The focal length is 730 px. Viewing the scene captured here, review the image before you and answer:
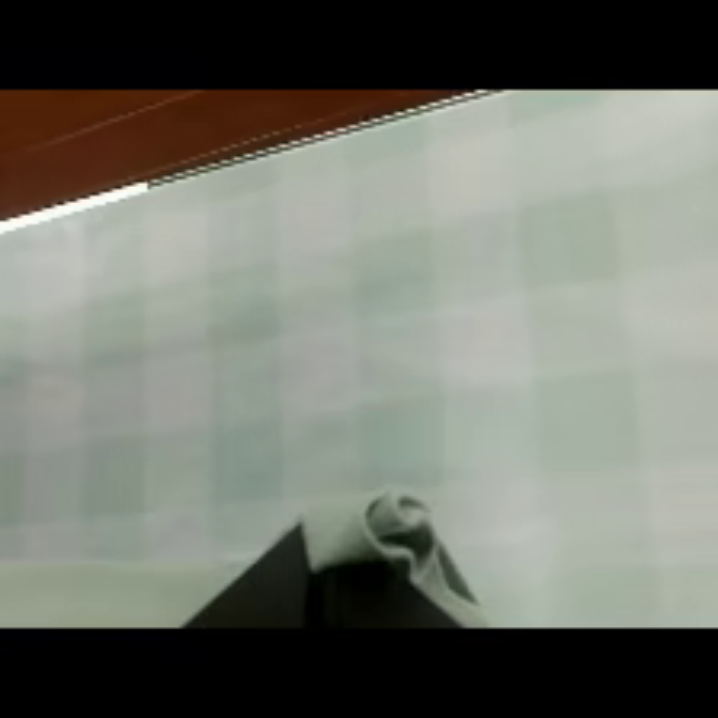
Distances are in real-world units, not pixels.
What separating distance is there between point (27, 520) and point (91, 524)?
4.2cm

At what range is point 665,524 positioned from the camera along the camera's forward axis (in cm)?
28.0

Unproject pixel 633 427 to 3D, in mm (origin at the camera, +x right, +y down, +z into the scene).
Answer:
(127, 11, 291)

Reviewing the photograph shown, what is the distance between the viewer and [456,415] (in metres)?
0.319

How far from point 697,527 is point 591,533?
37 millimetres

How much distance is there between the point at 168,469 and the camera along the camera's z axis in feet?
1.208

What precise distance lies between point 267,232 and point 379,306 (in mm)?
73

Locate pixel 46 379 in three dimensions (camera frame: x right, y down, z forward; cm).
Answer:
(-14.7, -1.1, 40.9)

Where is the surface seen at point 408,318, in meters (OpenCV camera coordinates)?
(0.044, -0.037, 0.335)

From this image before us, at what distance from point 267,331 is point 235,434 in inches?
2.08

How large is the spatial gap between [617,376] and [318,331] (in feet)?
0.437

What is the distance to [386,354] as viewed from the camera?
1.103 ft

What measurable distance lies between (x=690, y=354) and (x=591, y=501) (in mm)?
69

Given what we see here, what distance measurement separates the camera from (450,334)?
32.6 cm

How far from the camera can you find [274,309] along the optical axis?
36.2 cm

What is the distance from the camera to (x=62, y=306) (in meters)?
0.413

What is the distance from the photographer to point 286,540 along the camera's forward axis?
0.588ft

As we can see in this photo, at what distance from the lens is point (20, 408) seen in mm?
411
